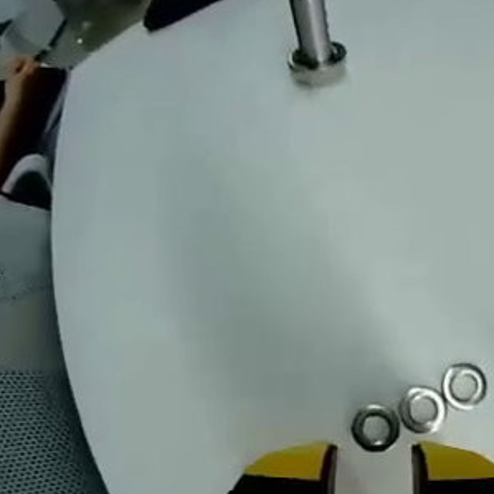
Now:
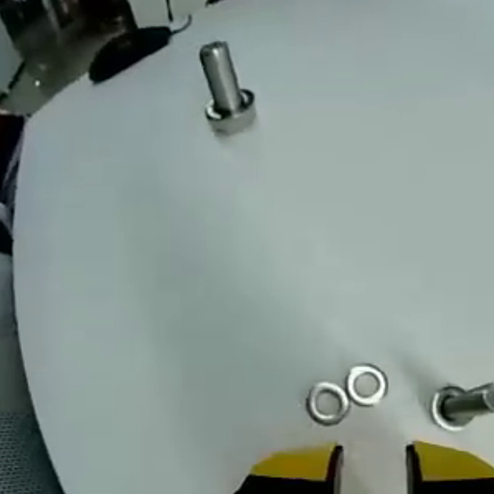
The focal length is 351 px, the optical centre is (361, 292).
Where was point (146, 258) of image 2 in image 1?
[215, 219]
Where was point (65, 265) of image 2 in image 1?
[114, 221]
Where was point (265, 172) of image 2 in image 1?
[359, 133]
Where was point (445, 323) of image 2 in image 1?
out of view
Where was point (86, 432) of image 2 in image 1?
[133, 413]
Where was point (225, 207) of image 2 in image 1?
[313, 167]
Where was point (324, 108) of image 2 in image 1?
[421, 71]
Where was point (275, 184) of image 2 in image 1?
[371, 147]
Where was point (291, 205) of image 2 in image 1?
[392, 173]
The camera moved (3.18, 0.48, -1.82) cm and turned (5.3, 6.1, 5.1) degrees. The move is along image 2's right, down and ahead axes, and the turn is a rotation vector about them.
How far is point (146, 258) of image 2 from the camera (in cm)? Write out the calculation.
Match in image 1: (215, 219)
Lens distortion: too large to triangulate
Depth by eye ≈ 17.8 cm
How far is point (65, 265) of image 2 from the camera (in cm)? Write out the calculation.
Match in image 1: (114, 221)
Lens distortion: too large to triangulate
Depth by eye ≈ 17.7 cm
